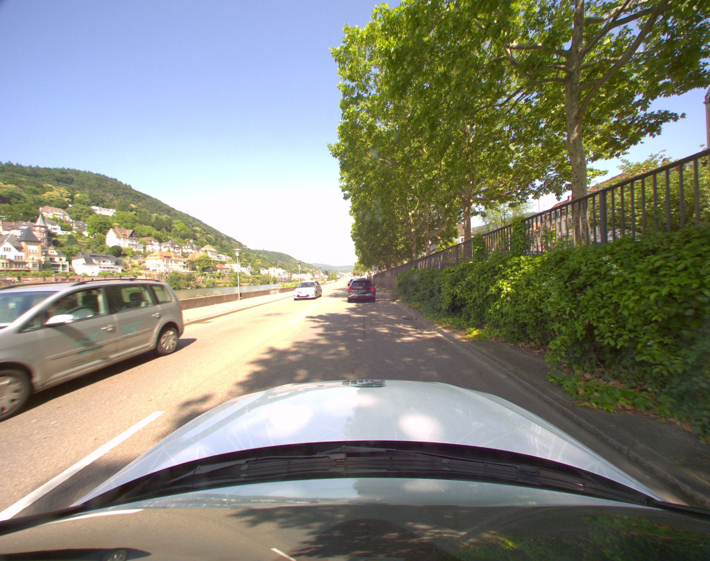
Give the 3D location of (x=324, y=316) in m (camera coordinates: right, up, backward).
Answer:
(-1.43, -1.50, -10.73)

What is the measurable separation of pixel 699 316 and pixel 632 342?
0.58 metres

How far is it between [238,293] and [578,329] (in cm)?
2151

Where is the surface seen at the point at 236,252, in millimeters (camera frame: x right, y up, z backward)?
(-9717, 2003, -20871)

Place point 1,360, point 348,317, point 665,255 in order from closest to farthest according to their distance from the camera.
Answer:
1. point 665,255
2. point 1,360
3. point 348,317

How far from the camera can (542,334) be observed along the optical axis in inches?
181

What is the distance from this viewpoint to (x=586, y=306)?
3.34m

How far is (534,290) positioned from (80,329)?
23.6 feet

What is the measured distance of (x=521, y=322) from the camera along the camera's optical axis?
16.9ft

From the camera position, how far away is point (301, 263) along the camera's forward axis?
4211cm

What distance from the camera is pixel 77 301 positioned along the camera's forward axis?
5.34 meters

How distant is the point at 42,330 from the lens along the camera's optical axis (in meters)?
3.68

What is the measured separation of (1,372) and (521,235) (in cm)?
845

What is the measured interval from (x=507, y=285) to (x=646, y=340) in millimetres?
2775

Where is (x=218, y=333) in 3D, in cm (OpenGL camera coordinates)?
(-430, -165, -809)

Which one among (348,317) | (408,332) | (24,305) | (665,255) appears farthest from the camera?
(348,317)

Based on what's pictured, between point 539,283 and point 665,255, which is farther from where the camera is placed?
point 539,283

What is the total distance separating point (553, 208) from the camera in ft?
15.9

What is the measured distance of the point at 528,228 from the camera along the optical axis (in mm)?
5757

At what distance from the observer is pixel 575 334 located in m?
3.77

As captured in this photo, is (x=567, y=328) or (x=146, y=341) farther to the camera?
(x=146, y=341)

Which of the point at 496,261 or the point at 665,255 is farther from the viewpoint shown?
the point at 496,261

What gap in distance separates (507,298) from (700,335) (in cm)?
333
